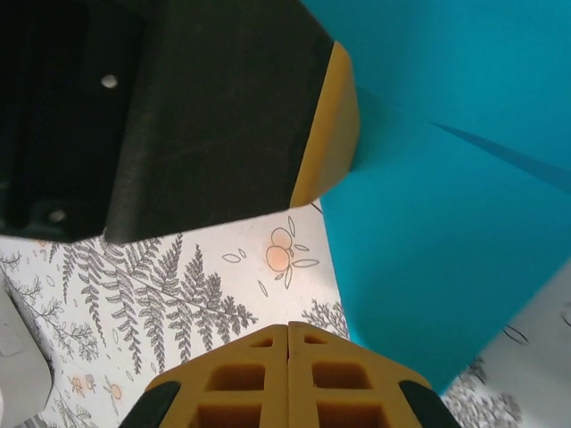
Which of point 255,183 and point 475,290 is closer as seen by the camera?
point 255,183

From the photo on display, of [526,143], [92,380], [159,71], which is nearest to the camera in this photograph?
[159,71]

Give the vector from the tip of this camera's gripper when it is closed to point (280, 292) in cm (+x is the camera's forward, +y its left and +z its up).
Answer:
(3.6, 0.3, 0.5)

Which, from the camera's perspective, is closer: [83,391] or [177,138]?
[177,138]

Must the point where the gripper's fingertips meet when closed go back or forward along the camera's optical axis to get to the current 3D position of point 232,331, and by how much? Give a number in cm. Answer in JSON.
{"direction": "forward", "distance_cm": 5.0}

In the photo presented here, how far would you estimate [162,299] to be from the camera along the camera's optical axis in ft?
0.542

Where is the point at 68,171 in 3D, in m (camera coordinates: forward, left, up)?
(0.060, 0.038, 0.007)

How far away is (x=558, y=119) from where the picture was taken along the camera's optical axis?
0.269 feet

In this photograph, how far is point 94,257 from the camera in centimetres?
19.3

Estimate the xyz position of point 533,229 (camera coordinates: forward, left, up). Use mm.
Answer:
(85, -60, -4)

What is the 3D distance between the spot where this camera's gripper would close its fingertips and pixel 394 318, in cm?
3.3

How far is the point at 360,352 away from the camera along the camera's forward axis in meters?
0.074

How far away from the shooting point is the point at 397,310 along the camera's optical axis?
0.337 feet

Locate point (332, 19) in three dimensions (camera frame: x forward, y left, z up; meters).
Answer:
(0.109, -0.014, 0.060)

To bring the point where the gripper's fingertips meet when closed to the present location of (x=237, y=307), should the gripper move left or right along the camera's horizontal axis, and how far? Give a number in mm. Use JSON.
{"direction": "left", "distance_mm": 20}

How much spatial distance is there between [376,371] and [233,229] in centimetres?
8.4

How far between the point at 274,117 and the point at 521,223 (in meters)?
0.066

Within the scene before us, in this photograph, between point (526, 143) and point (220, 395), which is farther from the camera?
point (526, 143)

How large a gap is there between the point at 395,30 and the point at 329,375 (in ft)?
0.304

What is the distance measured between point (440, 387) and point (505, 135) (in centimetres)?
7.1

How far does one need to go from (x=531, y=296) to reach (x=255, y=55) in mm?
87

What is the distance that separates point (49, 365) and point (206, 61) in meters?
0.263

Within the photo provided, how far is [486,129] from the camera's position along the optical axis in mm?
90

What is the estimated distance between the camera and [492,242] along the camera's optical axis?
0.293ft

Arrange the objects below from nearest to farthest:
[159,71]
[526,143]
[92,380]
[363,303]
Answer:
[159,71] → [526,143] → [363,303] → [92,380]

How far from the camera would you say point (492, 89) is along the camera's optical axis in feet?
0.290

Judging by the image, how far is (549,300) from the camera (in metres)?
0.087
